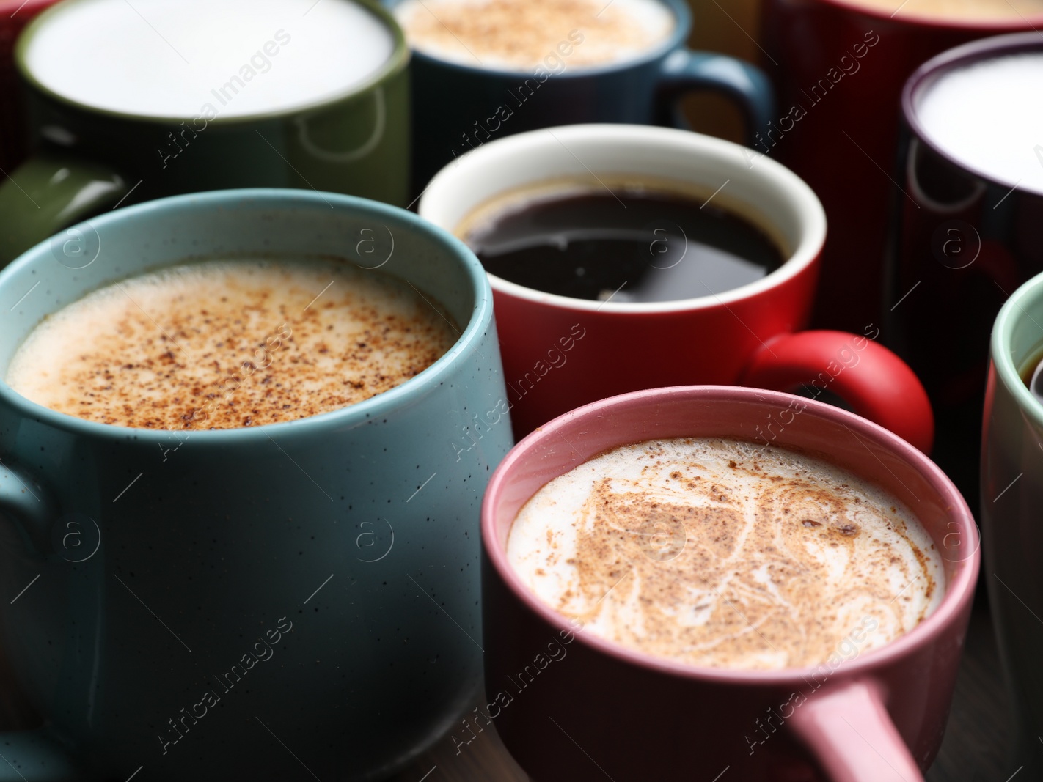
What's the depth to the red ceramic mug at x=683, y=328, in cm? 36.9 cm
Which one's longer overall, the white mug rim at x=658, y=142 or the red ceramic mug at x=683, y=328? the red ceramic mug
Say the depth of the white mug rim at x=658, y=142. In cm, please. 43.3 cm
